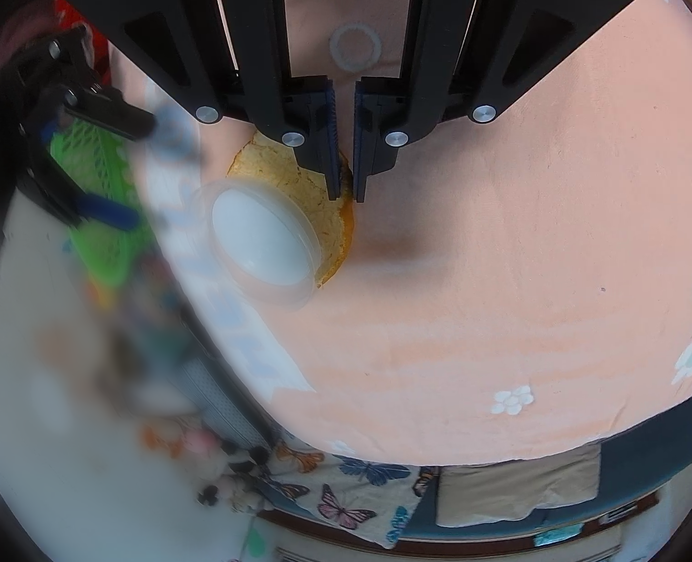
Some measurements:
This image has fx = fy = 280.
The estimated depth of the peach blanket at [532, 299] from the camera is 14.1 centimetres.
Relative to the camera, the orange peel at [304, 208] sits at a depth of 13.1 centimetres.
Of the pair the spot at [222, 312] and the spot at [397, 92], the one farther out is the spot at [222, 312].
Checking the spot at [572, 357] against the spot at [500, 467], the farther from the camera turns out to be the spot at [500, 467].
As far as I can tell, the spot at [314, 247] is 13.6 centimetres from the camera.
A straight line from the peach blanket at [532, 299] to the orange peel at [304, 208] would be 14.0 centimetres long.
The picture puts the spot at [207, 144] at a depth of 14.9 centimetres.
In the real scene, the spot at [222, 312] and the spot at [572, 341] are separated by 28.6 centimetres, point to point.
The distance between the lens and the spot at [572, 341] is 14.6 centimetres.
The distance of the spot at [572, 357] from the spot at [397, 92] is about 21.0 centimetres.
